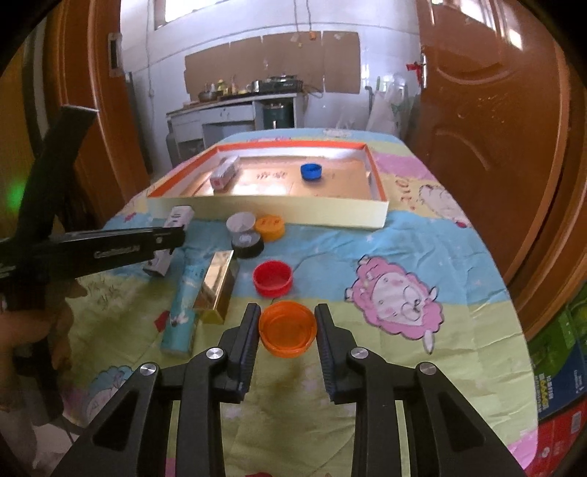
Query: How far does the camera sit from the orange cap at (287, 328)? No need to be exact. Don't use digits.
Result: one hundred fourteen millimetres
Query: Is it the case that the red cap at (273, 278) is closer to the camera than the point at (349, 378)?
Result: no
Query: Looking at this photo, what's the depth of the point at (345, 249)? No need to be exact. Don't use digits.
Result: one hundred ninety-nine millimetres
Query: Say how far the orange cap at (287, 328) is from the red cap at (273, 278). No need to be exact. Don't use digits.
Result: sixty-five millimetres
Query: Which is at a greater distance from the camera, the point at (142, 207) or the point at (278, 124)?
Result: the point at (278, 124)
